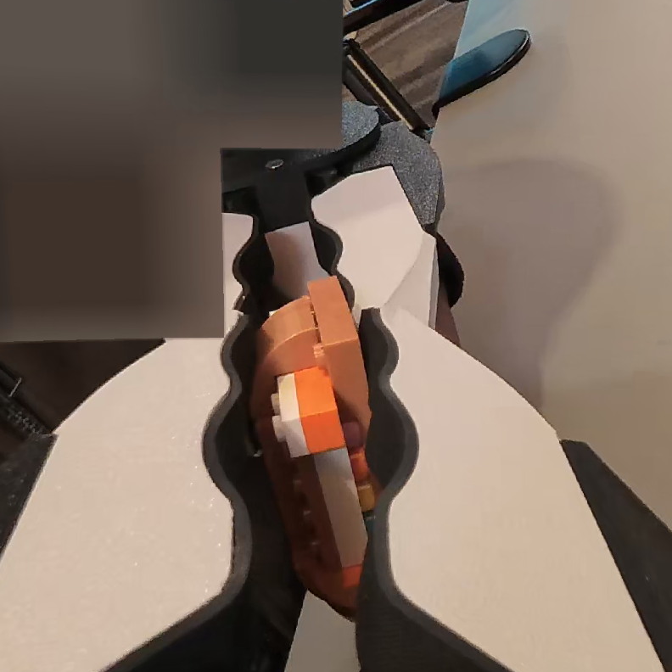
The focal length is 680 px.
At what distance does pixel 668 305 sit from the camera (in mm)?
252

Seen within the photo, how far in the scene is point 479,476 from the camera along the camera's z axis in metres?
0.089

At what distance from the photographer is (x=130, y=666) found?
0.206 ft

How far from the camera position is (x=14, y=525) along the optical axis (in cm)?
7.7

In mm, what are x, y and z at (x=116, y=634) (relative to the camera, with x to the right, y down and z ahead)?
(-22, 30, 66)

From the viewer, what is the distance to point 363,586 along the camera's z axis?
0.083 metres

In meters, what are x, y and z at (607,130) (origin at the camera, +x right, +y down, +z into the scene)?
(0.136, -0.102, 0.355)

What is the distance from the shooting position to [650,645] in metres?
0.068

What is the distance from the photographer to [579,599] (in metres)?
0.073

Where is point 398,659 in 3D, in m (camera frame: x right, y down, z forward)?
(0.006, 0.035, 0.071)

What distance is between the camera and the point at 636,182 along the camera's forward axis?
12.24 inches

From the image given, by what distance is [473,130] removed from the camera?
1.460ft

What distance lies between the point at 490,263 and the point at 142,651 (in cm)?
29.2
